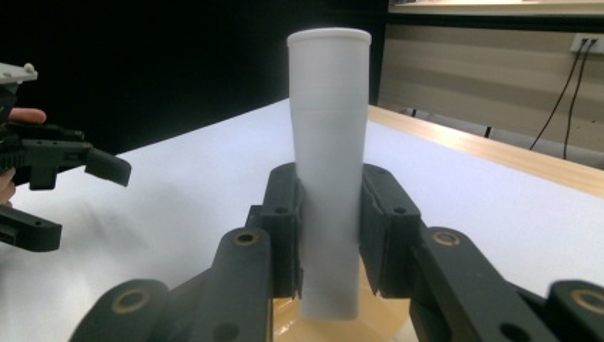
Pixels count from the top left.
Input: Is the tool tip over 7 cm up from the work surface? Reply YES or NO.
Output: YES.
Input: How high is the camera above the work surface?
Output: Approx. 19.3 cm.
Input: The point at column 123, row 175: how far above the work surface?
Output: Approx. 5.9 cm.
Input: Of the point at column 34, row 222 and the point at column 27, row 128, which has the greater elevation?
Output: The point at column 27, row 128.
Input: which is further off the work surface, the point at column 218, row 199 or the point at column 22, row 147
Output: The point at column 22, row 147.
